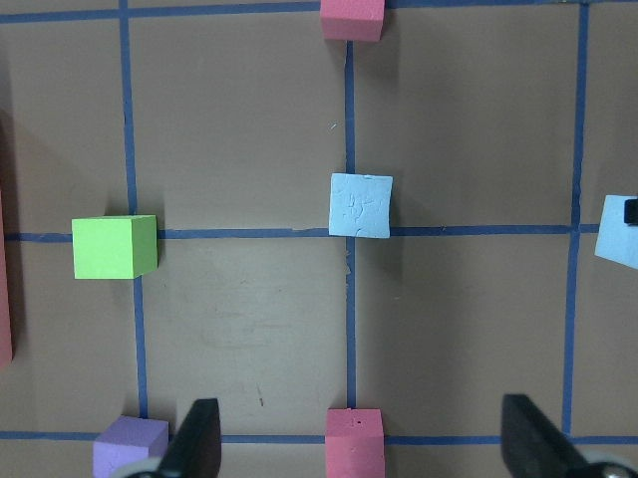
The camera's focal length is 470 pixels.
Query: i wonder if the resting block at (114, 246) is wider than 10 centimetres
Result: No
